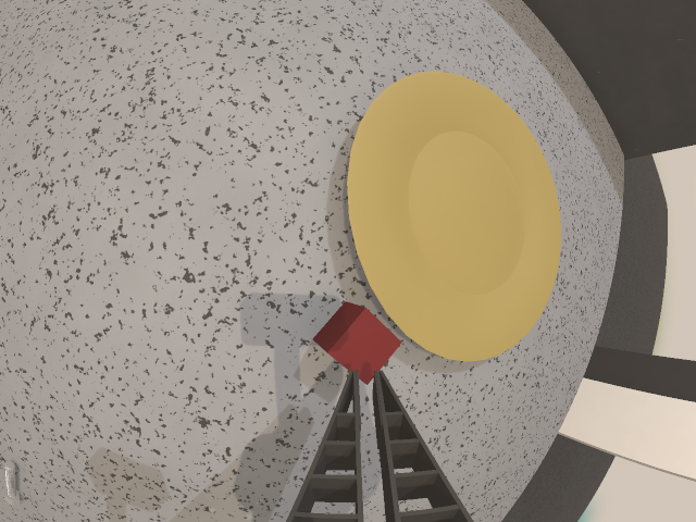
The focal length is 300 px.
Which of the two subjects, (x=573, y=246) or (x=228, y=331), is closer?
(x=228, y=331)

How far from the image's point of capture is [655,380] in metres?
0.692

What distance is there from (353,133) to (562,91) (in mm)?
386

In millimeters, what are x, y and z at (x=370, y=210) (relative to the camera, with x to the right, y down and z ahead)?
(14, -31, 179)

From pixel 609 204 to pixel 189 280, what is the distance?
575 mm

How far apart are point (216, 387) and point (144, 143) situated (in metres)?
0.156

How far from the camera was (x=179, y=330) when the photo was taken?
0.151 m

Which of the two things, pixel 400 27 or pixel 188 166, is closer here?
pixel 188 166

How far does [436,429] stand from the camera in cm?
21.4

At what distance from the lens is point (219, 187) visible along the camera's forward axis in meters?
0.161

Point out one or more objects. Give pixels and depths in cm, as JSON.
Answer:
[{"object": "plate", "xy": [454, 215], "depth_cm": 21.6}, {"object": "cube", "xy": [357, 340], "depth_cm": 15.6}]

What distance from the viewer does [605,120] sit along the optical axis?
391 mm

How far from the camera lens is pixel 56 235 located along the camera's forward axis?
0.121 m

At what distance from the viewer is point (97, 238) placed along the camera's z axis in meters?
0.133

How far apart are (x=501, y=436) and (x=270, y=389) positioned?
24.7cm

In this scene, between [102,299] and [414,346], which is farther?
[414,346]

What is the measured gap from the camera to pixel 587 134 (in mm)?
340

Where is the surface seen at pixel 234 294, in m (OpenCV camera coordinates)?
(-0.066, 0.019, 0.163)
